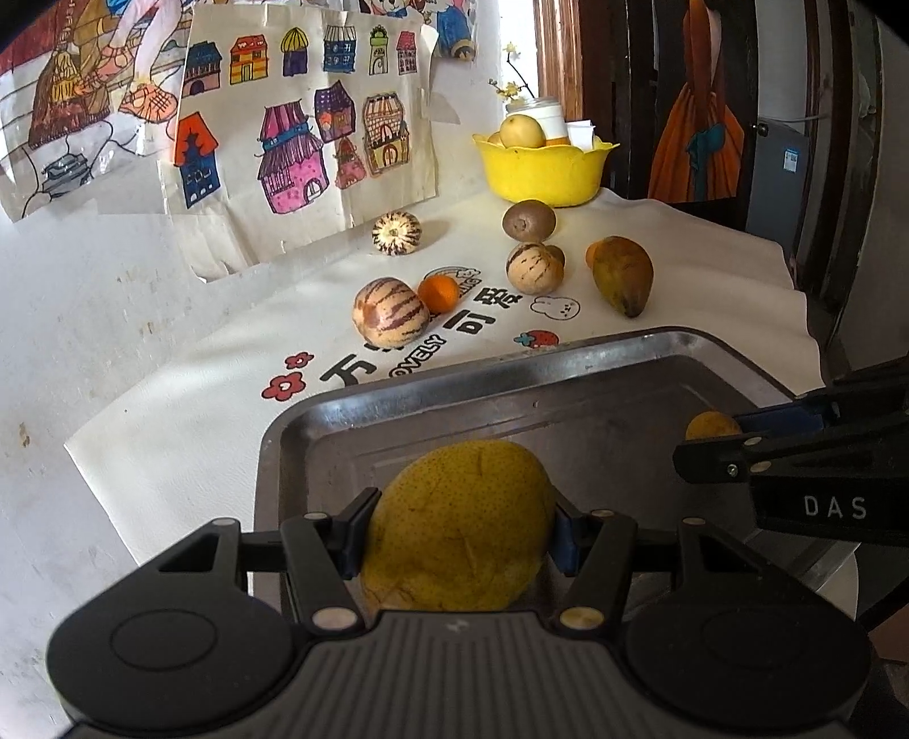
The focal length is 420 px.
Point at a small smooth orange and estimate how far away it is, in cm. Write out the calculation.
Position in the image: (440, 291)
Endpoints: (428, 277), (453, 309)
Apparent size = √((453 − 428)² + (309 − 277)²) = 41 px
True size ≈ 3.2 cm
Distance from the camera = focal length × true size ÷ apparent size = 420 × 3.2 ÷ 41 = 32.8 cm
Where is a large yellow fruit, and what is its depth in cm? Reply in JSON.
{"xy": [459, 530], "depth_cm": 10.2}
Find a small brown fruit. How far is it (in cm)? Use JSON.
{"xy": [528, 221], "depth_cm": 42.2}
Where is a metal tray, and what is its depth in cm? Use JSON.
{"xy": [604, 411], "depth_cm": 23.5}
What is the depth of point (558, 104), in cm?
47.2
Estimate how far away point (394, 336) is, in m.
0.278
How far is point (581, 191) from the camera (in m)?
0.527
